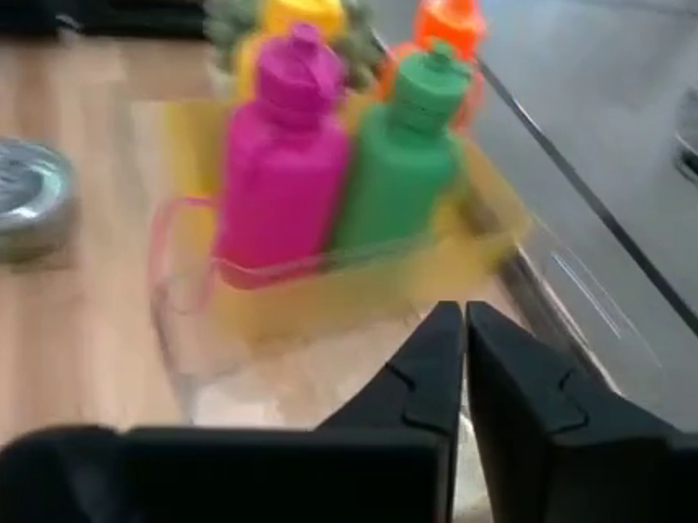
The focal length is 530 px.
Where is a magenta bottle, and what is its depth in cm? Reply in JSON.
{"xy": [286, 157], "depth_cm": 29.2}
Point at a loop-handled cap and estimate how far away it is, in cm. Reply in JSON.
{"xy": [301, 71], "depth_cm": 26.9}
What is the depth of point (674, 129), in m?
2.90
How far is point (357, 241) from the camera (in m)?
0.37
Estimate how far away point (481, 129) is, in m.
2.31
